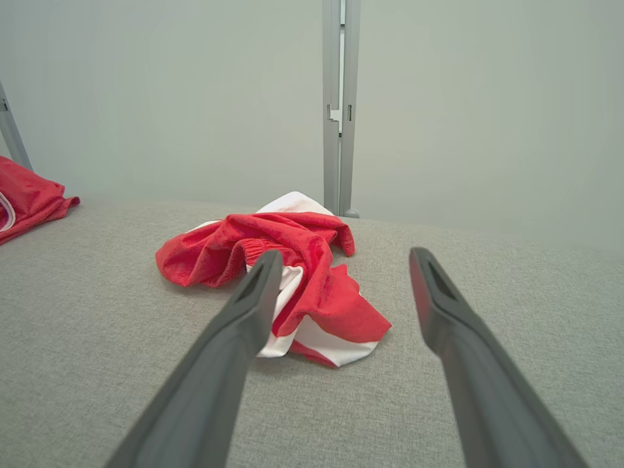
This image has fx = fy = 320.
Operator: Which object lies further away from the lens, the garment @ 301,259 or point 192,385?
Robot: The garment @ 301,259
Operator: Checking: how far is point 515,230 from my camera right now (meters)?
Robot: 0.746 meters
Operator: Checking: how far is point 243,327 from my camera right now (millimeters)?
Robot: 82 millimeters
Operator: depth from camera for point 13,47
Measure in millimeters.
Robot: 901 millimeters
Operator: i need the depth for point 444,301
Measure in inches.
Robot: 3.2 inches
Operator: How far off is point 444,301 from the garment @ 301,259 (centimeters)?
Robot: 18.6 centimeters
